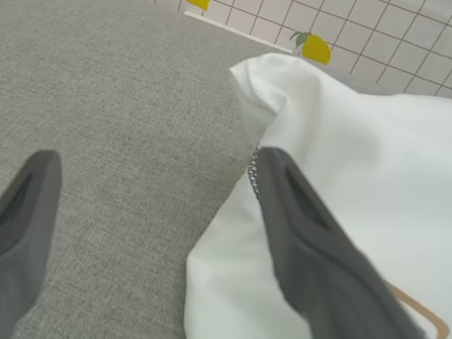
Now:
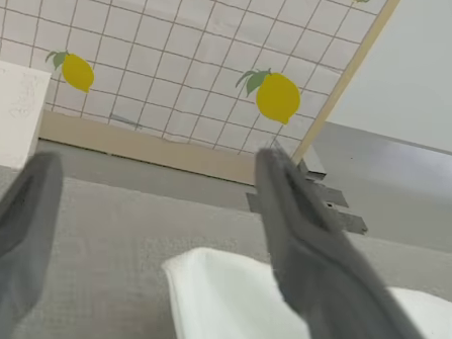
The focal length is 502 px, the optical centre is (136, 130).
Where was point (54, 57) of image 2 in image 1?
[297, 36]
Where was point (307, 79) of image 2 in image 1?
out of view
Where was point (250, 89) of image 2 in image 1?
out of view
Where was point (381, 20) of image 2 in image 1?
out of view
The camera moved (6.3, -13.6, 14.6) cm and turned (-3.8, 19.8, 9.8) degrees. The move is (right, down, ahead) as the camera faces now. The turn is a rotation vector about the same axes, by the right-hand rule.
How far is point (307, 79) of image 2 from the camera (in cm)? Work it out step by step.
In image 1: out of view, so can't triangulate
Depth by eye ≈ 79.0 cm
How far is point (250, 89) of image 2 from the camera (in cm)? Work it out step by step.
In image 1: out of view, so can't triangulate
Depth by eye ≈ 80.0 cm
